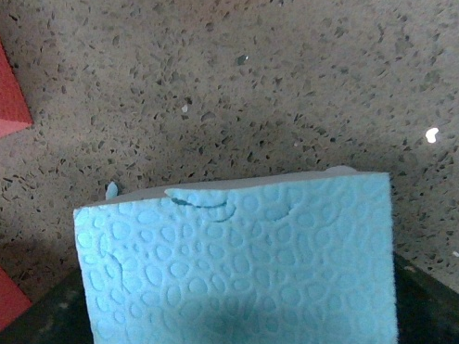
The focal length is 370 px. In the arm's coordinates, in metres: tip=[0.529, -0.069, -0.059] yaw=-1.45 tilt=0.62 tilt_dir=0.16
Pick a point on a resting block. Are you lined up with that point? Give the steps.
Resting block: at (241, 295)
Where the gripper would land if lowered straight down: (244, 261)
Offset right in the picture ≈ -0.003 m
Offset up in the picture ≈ -0.003 m
Picture right, in the arm's axes = (cos(yaw), sin(yaw)) = (cos(-1.45), sin(-1.45)) = (0.121, -0.993)
Picture up, in the arm's axes = (-sin(yaw), cos(yaw)) = (0.993, 0.121)
Move = offset right * picture right + offset up * picture up = -0.003 * (0.121, -0.993) + (-0.003) * (0.993, 0.121) = (-0.003, 0.003) m
New position = tip + move = (0.529, -0.069) + (-0.003, 0.003) = (0.526, -0.066) m
Distance to move = sqrt((-0.003)^2 + 0.003^2) = 0.004 m
Lined up (within 0.02 m)? 0.004 < 0.02, so yes
